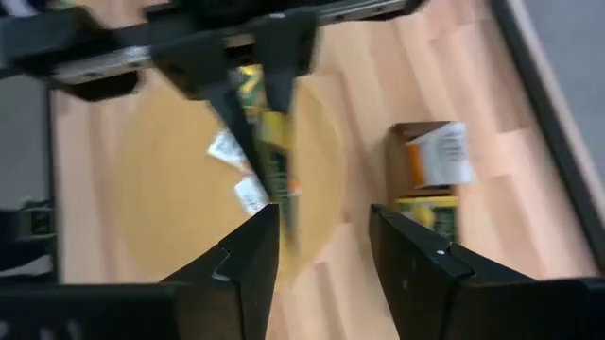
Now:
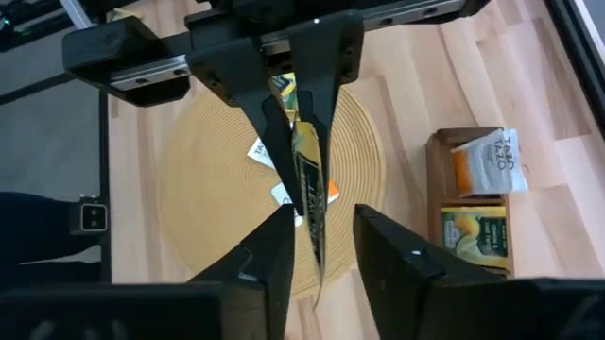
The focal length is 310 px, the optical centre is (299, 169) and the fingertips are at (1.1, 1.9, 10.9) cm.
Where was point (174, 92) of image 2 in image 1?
[126, 87]
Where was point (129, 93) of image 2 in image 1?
[79, 88]
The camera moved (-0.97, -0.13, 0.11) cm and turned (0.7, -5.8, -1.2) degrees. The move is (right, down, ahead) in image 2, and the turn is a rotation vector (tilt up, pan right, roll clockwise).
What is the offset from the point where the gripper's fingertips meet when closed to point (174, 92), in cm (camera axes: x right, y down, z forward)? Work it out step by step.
In image 1: (126, 87)
Lens distortion: small
Corrected for the turn = (126, 87) rotated by (-0.7, 5.8, 1.2) degrees = (167, 92)
Shift in x = 167 - 174 = -7 px, too small to triangulate
Depth by eye ≈ 17.8 cm
Right of the camera = (x - centre x) * depth / focal length = (174 - 299) * 17.8 / 310 = -7.2 cm
Down from the camera = (y - centre y) * depth / focal length = (92 - 169) * 17.8 / 310 = -4.4 cm
From the fingertips = (right, down, depth) - fingertips = (-7.2, -4.4, 17.8) - (1.1, 1.9, 10.9) = (-8.3, -6.3, 6.9) cm
Between the fingers? no
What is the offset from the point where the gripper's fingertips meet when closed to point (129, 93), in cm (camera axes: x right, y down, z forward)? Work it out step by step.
In image 1: (79, 88)
Lens distortion: small
Corrected for the turn = (79, 88) rotated by (-0.7, 5.8, 1.2) degrees = (125, 93)
Shift in x = 125 - 129 = -4 px, too small to triangulate
Depth by eye ≈ 16.2 cm
Right of the camera = (x - centre x) * depth / focal length = (129 - 299) * 16.2 / 310 = -8.9 cm
Down from the camera = (y - centre y) * depth / focal length = (93 - 169) * 16.2 / 310 = -4.0 cm
From the fingertips = (right, down, depth) - fingertips = (-8.9, -4.0, 16.2) - (1.1, 1.9, 10.9) = (-10.0, -5.9, 5.3) cm
Between the fingers? no
